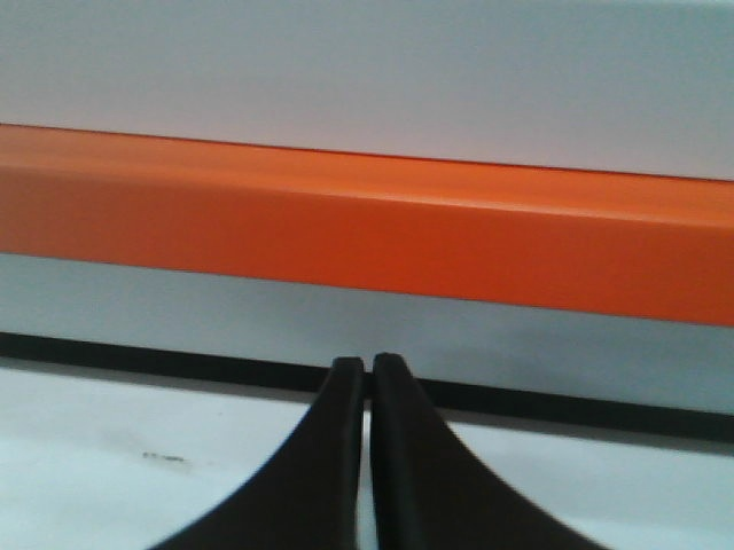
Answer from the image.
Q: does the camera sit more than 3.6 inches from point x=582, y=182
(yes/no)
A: yes
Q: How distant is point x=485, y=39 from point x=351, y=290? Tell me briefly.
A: From point x=351, y=290 to point x=485, y=39 it is 2.9 inches.
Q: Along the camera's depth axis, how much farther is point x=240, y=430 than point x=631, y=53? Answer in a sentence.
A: Measured from the camera, point x=240, y=430 sits behind point x=631, y=53 by 2.0 inches.
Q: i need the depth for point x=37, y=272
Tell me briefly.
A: Along the camera's viewing axis, point x=37, y=272 is 6.9 inches out.
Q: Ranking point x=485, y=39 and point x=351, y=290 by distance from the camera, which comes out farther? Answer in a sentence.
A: Of point x=485, y=39 and point x=351, y=290, the one farther from the camera is point x=351, y=290.
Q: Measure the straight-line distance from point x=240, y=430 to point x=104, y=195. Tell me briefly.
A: The distance separating point x=240, y=430 and point x=104, y=195 is roughly 3.0 inches.
